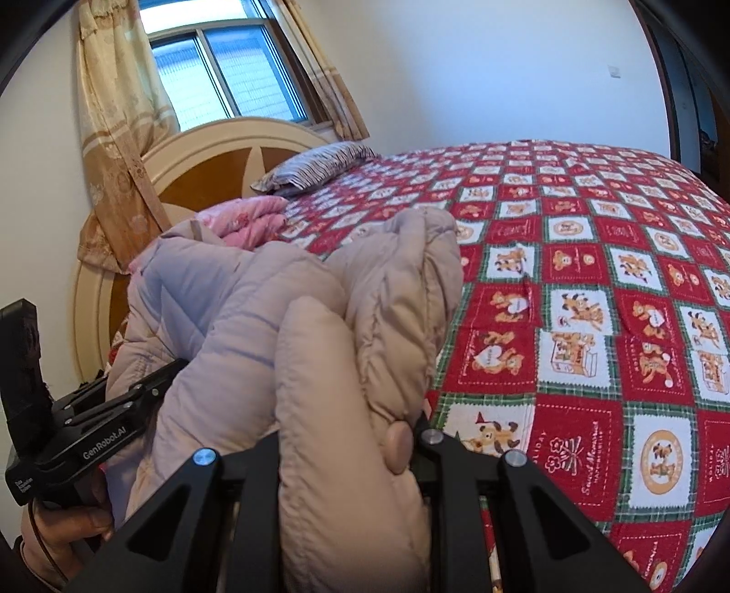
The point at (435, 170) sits 79 centimetres from the camera.
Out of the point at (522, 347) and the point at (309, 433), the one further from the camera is the point at (522, 347).
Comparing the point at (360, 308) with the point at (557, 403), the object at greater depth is the point at (557, 403).
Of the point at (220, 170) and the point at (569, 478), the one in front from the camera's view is the point at (569, 478).
